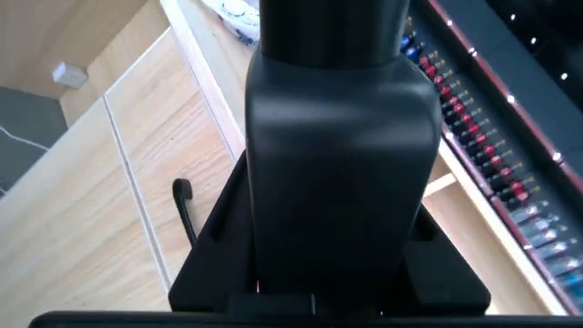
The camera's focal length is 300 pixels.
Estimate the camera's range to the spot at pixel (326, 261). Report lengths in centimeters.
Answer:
7.1 cm
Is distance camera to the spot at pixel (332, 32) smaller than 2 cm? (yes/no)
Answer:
no
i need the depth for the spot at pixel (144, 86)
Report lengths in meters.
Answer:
0.338 m
